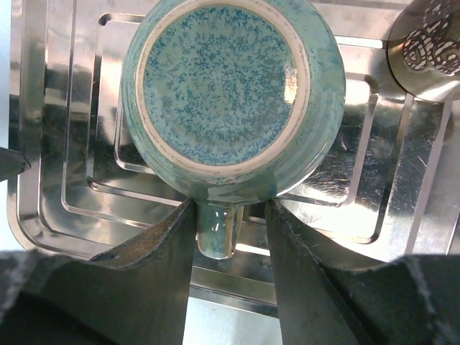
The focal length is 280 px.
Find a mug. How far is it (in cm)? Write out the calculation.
Pixel: (233, 83)
Edges: (129, 129), (337, 129)
Apparent size = 337 - 129 = 208 px
Physical size ≈ 9.0 cm
Distance = focal length × physical size / apparent size = 280 × 9.0 / 208 = 12.1 cm
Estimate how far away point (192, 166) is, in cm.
11.5
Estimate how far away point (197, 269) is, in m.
0.215
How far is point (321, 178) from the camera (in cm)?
19.4
